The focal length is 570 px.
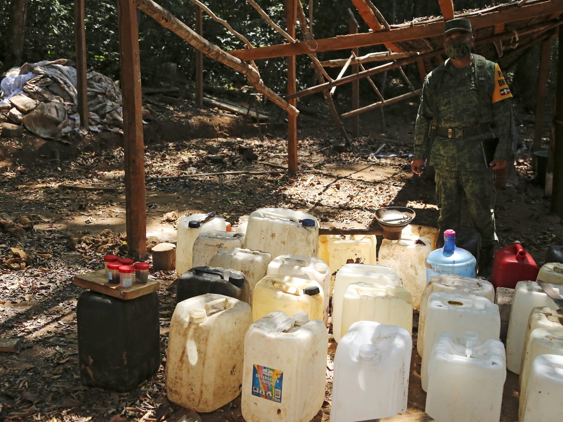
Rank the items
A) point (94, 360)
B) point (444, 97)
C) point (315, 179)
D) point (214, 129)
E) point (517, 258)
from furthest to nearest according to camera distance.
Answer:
point (214, 129) > point (315, 179) > point (444, 97) > point (517, 258) > point (94, 360)

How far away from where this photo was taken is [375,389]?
9.27 feet

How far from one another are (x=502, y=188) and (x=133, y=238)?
20.7ft

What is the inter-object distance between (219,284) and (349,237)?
65.1 inches

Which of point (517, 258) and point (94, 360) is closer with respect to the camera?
point (94, 360)

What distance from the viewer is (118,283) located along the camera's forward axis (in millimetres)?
3230

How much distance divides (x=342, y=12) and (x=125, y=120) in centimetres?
1247

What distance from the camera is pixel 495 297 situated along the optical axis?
4.08m

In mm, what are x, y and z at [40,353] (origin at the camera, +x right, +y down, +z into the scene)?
(-1553, 918, 3744)

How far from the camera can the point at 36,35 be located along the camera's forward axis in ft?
42.1

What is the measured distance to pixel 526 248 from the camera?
6360 millimetres

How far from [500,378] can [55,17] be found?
13.3 meters

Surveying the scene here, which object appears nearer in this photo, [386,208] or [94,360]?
[94,360]

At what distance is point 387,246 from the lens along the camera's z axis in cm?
468

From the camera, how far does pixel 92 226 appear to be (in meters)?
6.60

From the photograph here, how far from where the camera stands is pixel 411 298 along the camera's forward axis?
3.61 meters

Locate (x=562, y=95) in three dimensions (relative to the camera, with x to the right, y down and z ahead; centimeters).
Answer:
(365, -150, 735)

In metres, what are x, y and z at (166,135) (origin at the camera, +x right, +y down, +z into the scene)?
(-2.42, -1.58, 12.15)

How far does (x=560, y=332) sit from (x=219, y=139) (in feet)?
33.4

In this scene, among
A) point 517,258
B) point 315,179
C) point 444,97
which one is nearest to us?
point 517,258

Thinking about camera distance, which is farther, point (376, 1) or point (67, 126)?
point (376, 1)

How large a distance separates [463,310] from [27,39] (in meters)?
12.4

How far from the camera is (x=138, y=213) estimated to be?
17.3ft
